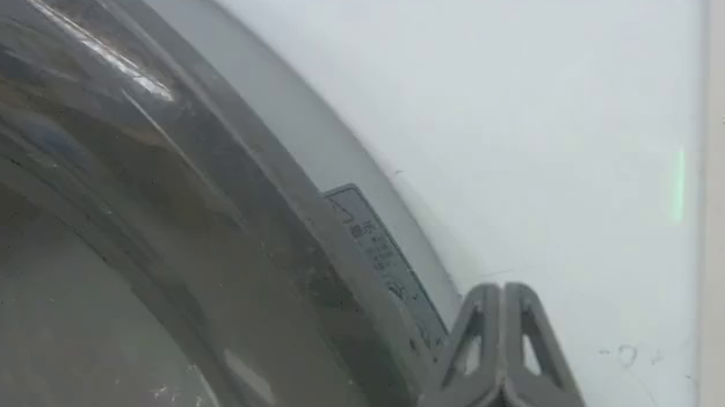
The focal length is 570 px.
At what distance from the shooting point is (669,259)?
146mm

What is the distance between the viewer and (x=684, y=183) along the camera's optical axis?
0.140m

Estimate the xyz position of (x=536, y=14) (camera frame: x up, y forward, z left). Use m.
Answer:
(0.049, 0.148, -0.045)

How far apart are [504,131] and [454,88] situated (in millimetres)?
18

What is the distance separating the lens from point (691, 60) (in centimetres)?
13.3

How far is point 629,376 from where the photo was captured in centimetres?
15.7

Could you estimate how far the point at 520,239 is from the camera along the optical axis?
0.534ft

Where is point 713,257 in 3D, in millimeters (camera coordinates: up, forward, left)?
(-63, 629, -429)

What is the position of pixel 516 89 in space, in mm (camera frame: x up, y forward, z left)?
(31, 155, -42)

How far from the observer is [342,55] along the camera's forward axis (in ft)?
0.566

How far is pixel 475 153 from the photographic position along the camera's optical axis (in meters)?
0.163

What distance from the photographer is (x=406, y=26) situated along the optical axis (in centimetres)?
16.4

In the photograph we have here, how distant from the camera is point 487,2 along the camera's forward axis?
0.153 meters
